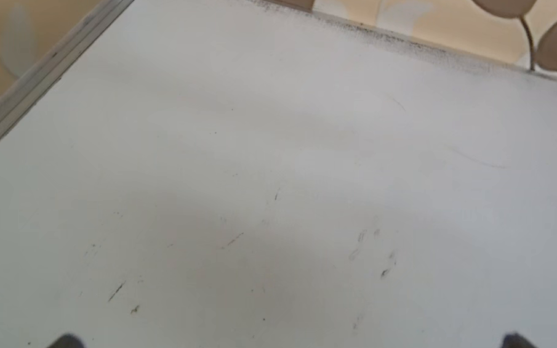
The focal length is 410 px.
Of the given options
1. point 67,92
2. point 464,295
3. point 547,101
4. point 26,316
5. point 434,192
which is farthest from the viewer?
point 547,101

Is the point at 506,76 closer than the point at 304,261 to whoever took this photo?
No

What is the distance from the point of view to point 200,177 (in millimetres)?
336

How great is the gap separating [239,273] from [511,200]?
0.236m

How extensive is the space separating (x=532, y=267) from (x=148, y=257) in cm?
28.3

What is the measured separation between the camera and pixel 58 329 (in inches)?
10.55

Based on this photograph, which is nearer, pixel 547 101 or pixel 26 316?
pixel 26 316

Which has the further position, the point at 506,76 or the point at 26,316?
the point at 506,76

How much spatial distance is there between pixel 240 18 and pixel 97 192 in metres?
0.245

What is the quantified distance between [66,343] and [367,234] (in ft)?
0.824

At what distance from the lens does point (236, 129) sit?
36.6cm

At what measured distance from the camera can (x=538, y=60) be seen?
0.466 meters

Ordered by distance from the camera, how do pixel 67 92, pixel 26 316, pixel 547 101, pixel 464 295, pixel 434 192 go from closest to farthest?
pixel 26 316 < pixel 464 295 < pixel 434 192 < pixel 67 92 < pixel 547 101

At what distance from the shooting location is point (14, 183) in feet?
1.051

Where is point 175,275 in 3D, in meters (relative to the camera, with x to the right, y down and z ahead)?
(-0.069, 0.062, 0.291)

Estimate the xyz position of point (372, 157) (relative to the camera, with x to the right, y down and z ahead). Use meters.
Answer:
(0.083, -0.015, 0.362)

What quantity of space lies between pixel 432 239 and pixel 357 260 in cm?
6.4

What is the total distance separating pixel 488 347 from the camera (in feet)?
0.918

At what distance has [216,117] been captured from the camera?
0.373 meters

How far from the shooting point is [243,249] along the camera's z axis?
304 mm

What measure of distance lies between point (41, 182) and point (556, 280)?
1.295 ft

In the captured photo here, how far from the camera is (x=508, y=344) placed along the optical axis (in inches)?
3.62

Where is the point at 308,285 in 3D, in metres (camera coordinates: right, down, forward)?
(0.021, 0.070, 0.293)
